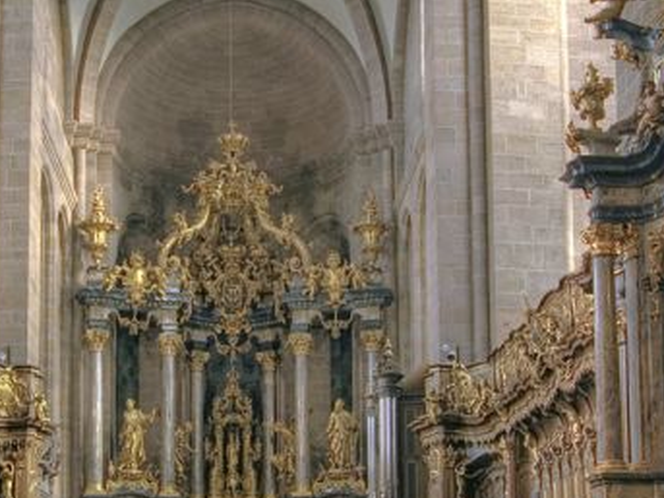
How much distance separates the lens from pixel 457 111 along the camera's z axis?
1033 inches

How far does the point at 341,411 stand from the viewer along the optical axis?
3317cm

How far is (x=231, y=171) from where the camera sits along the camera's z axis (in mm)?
34511

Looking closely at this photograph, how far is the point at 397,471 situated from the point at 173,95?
1320cm

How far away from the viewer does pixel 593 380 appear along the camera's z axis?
58.4ft

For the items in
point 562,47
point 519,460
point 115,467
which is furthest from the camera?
point 115,467

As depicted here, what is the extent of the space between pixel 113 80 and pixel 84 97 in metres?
1.19

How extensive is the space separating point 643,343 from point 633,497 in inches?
52.8

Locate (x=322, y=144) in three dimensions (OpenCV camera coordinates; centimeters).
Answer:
(-21, -221, 3767)

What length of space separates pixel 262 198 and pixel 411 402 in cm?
827

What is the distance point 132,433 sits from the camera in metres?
33.0

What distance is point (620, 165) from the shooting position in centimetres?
1590

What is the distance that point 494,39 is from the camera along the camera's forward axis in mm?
26247

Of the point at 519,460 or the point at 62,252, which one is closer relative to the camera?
the point at 519,460

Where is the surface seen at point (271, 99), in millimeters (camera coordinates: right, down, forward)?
(-1286, -3184, 38046)

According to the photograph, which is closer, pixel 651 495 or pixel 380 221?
pixel 651 495

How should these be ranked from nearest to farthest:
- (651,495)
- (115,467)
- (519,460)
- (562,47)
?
(651,495) < (519,460) < (562,47) < (115,467)

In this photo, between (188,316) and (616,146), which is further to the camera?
(188,316)

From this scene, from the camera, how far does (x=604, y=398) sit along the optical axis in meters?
15.7

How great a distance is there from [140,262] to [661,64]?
19.5 m

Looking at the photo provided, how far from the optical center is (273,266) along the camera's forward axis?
1390 inches

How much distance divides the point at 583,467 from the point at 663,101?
16.1 feet

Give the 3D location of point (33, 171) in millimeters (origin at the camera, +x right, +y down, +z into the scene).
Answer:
(-4352, -1134, 25790)
